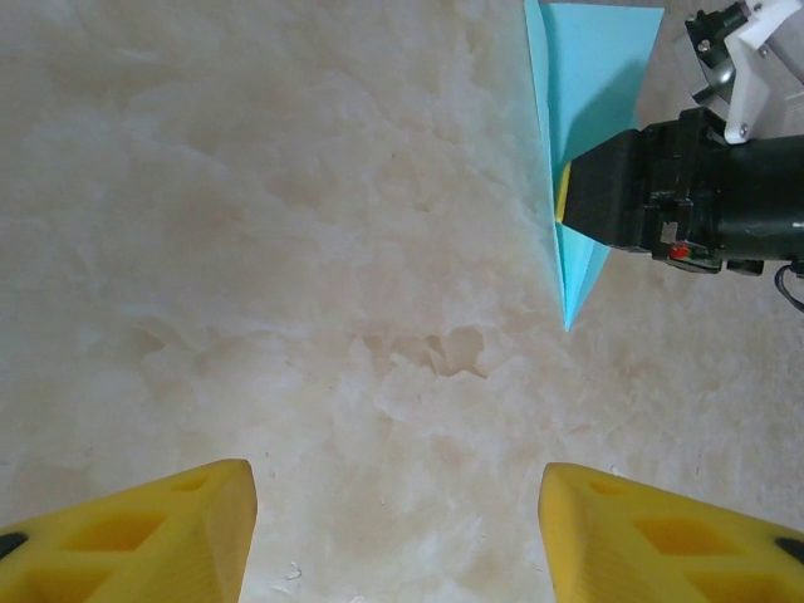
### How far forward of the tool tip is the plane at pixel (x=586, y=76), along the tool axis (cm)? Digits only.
27.0

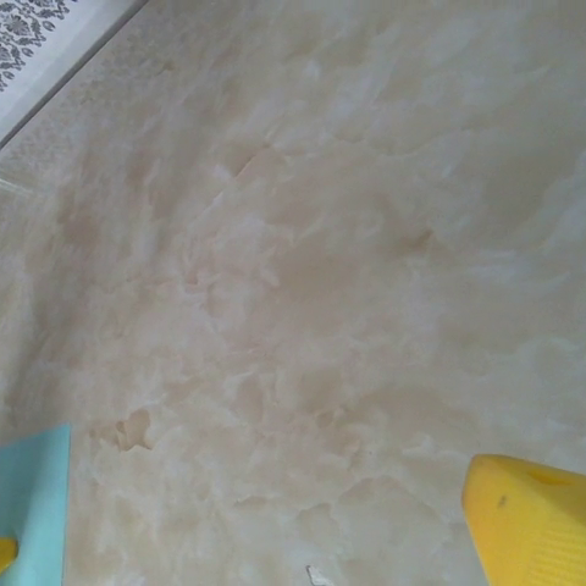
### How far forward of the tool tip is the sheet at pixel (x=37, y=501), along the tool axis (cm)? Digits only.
21.4

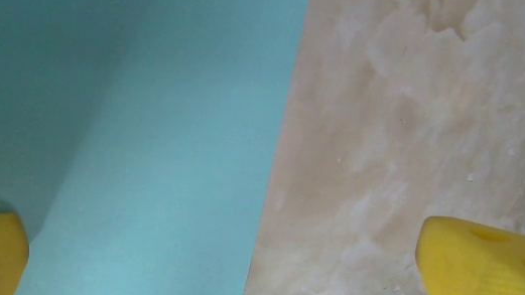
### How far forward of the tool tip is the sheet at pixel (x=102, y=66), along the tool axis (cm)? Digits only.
1.6

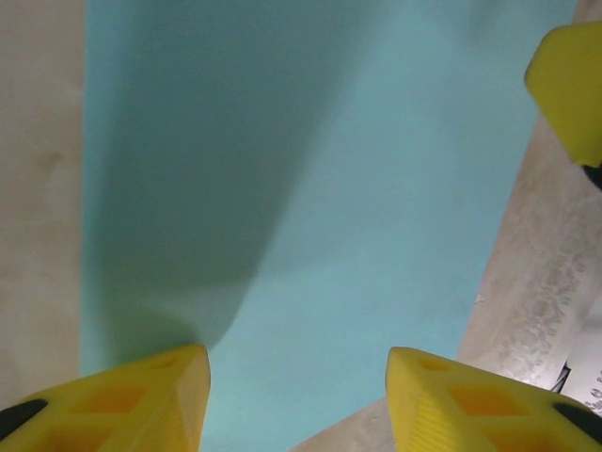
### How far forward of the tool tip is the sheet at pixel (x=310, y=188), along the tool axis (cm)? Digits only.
2.8

